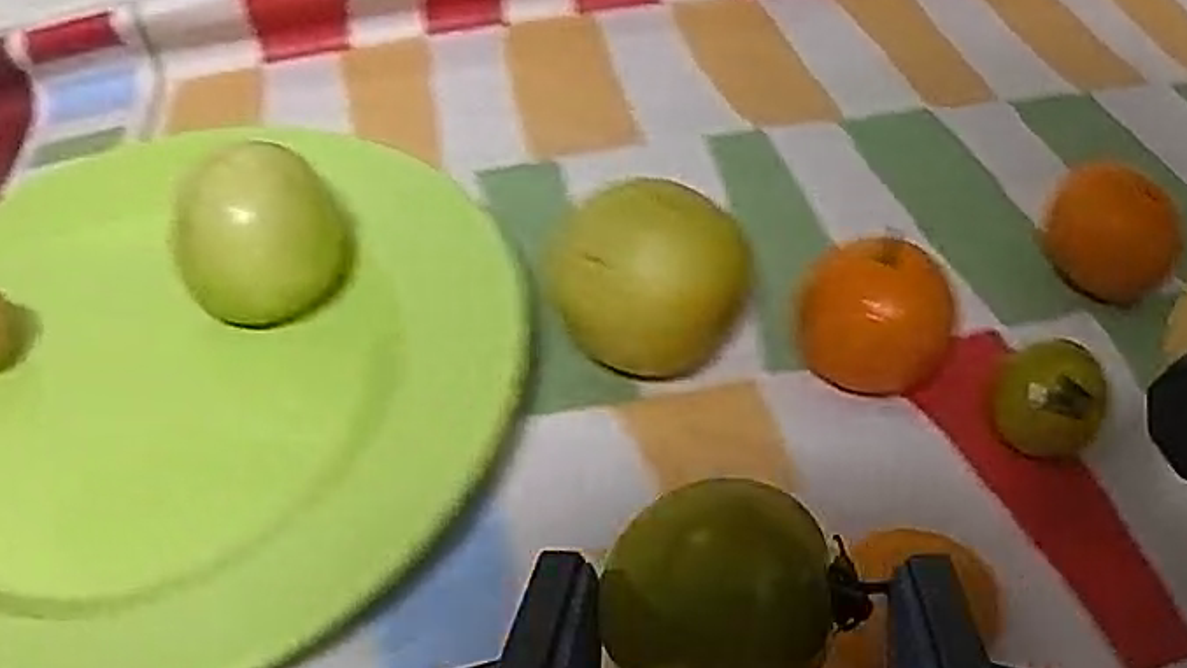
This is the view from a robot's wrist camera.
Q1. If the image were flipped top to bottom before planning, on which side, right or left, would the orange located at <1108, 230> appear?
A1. Right.

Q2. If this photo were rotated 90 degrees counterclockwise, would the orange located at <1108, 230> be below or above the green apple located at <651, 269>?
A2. Above.

